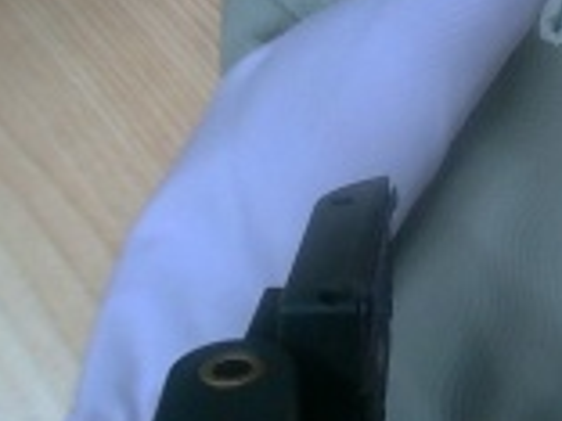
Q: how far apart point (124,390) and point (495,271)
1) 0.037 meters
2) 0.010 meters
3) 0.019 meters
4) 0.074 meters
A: 4) 0.074 meters
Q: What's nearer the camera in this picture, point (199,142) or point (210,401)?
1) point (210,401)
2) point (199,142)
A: 1) point (210,401)
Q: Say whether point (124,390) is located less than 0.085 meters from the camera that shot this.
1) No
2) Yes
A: 1) No
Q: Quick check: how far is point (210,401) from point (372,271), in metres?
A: 0.022 meters
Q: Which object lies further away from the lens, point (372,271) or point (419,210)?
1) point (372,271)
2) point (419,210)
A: 2) point (419,210)
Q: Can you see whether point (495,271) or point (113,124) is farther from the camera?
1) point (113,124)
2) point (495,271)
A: 1) point (113,124)
